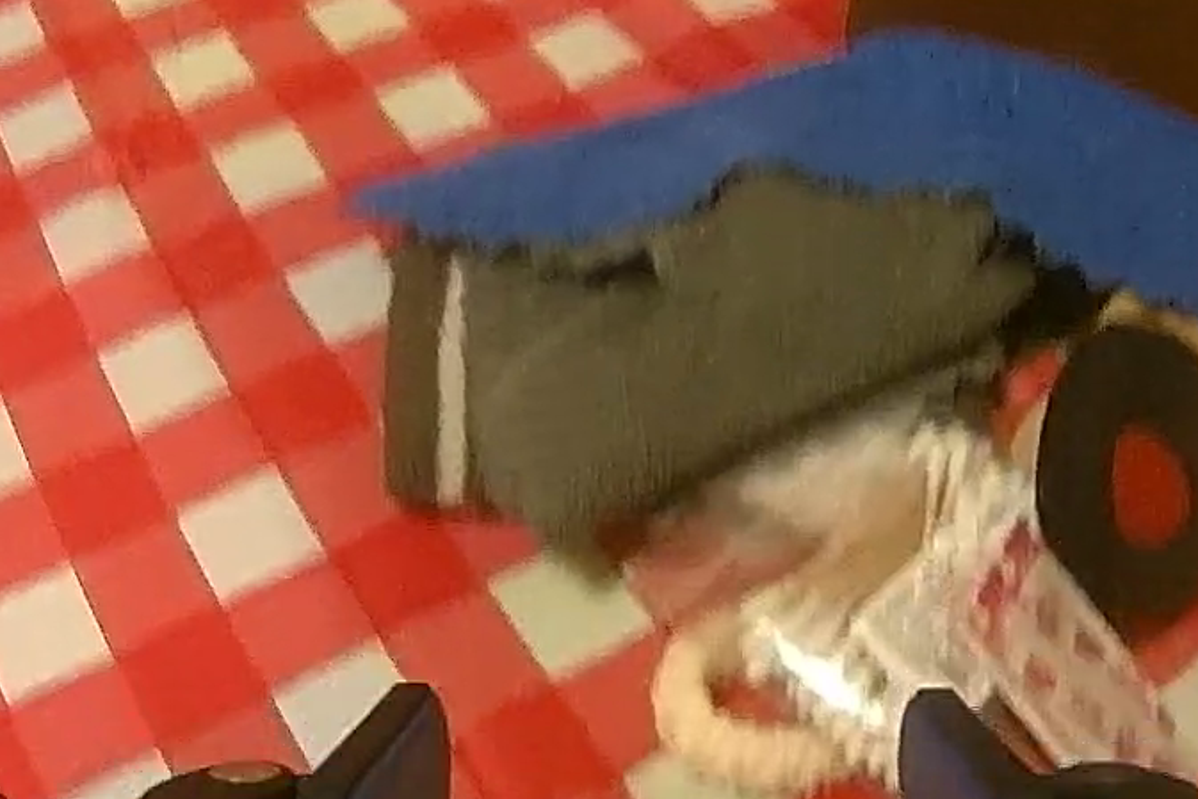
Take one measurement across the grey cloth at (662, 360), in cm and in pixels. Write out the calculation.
True size ≈ 15.4 cm
Edge pixels: (384, 415), (1030, 289)
Apparent size = √((1030 - 384)² + (415 - 289)²) = 658 px
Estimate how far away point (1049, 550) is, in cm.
26.5
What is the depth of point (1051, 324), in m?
0.33
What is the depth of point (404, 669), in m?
0.28
